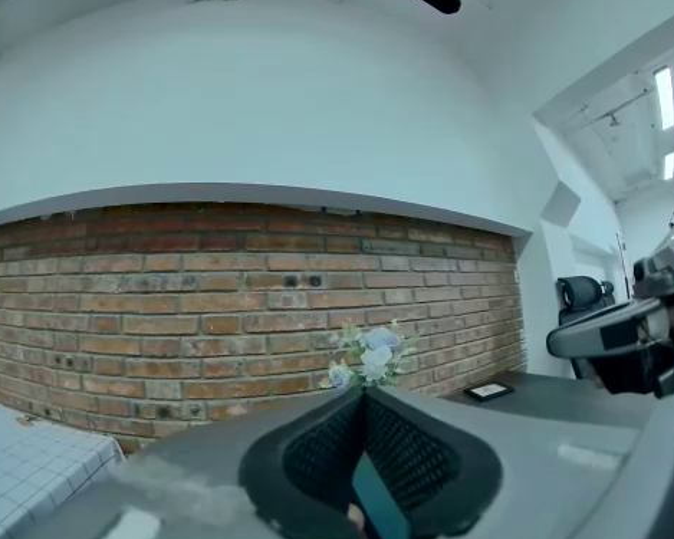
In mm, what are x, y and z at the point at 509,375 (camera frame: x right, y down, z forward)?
(723, 453, 697)

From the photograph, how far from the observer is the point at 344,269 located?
0.663 m

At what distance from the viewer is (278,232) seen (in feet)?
2.058

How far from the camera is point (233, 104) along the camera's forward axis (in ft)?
1.692

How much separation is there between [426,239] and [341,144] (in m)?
0.456

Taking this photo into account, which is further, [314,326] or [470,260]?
[470,260]

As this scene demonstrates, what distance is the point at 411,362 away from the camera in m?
0.660

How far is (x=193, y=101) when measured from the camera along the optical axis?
1.590ft

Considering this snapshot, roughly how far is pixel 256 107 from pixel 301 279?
0.526 metres

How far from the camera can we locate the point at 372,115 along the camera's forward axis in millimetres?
642

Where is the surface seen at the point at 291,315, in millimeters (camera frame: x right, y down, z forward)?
(-129, 128, 591)

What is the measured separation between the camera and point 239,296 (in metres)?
0.563

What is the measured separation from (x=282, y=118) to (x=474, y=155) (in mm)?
789

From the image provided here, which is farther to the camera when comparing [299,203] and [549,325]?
[549,325]

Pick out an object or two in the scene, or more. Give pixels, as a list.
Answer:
- teal lid [384,503]

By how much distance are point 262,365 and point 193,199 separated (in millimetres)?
486

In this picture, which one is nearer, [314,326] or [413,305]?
[314,326]

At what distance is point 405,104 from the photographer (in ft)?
2.328
